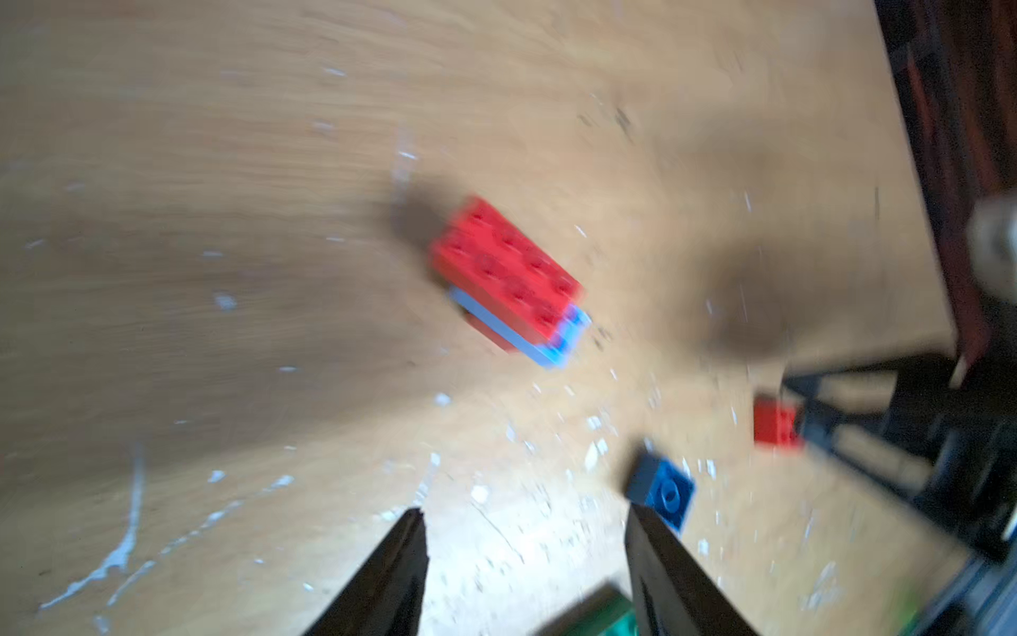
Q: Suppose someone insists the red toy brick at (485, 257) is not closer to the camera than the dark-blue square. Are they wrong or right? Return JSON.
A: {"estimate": "wrong"}
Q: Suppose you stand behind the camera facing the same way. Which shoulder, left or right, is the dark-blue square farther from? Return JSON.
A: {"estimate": "left"}
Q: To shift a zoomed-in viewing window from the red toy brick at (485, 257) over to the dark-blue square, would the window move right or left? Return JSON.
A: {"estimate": "right"}
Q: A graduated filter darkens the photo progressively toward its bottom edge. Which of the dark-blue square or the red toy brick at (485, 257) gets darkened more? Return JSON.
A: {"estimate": "the dark-blue square"}
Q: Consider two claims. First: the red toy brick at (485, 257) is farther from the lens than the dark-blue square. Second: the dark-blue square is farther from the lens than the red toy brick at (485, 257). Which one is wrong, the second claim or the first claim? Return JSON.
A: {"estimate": "the first claim"}
